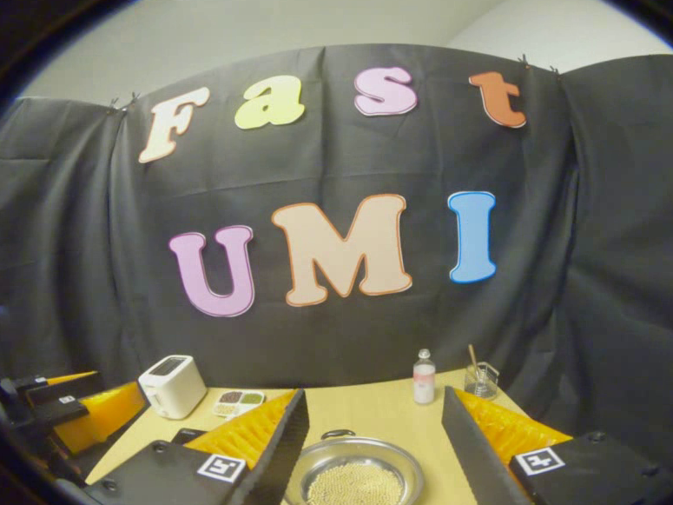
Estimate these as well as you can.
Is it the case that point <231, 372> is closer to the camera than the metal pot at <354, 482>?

no

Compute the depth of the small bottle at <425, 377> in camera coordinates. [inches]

25.9 inches

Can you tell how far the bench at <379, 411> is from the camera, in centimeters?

65.5 centimeters

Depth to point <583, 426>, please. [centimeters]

51.3 centimeters

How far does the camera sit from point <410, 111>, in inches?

32.6 inches

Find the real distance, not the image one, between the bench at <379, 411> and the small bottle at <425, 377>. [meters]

0.172 meters

